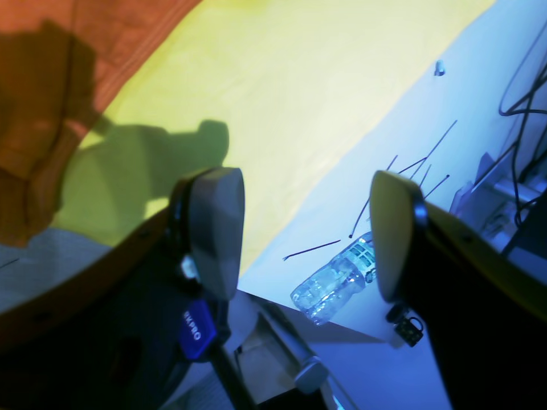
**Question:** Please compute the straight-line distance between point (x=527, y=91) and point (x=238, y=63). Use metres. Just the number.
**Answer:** 0.633

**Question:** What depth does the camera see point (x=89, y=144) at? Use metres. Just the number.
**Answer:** 0.188

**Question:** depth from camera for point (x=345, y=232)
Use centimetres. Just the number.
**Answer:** 44.6

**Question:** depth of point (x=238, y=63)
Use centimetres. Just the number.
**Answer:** 20.9

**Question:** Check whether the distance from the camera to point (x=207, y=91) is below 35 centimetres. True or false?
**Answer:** true

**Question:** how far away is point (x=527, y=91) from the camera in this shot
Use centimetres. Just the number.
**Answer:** 55.5

